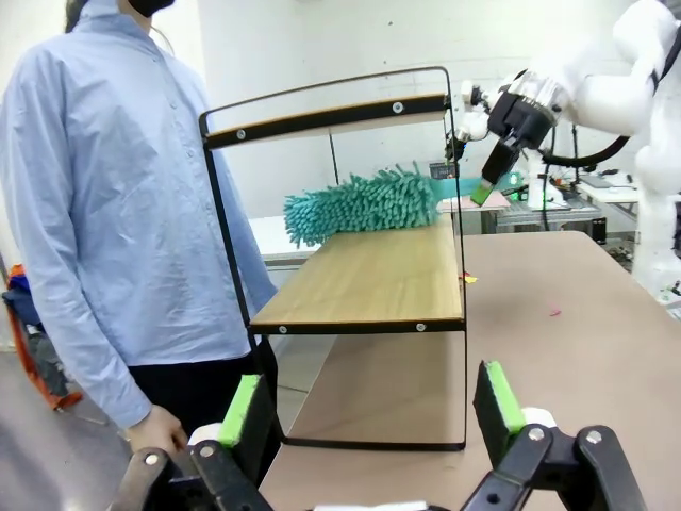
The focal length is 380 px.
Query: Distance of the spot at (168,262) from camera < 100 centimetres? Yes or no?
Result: yes
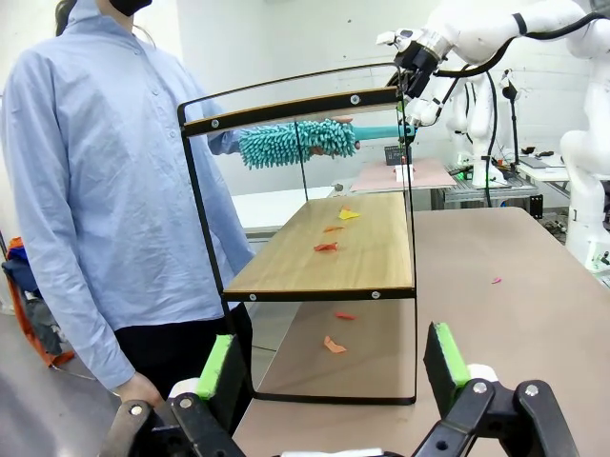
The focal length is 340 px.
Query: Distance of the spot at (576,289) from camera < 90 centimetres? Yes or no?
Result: yes
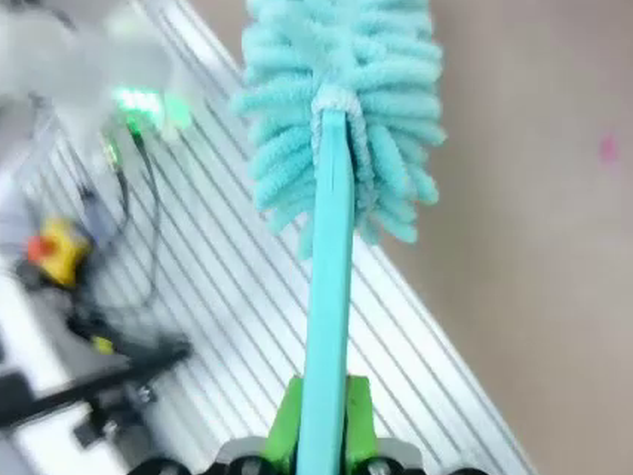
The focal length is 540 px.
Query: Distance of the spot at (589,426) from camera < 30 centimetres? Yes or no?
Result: no
